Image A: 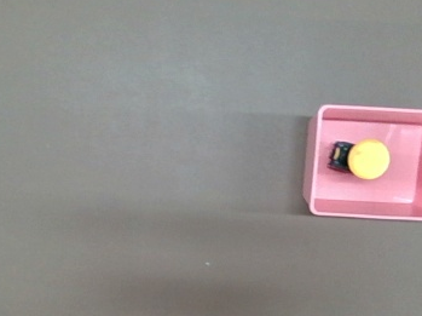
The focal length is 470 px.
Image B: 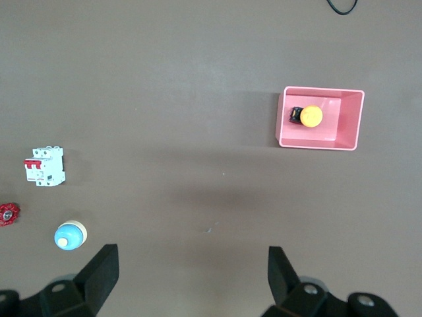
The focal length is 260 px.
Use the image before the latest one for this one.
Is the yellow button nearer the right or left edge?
right
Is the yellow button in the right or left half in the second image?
right
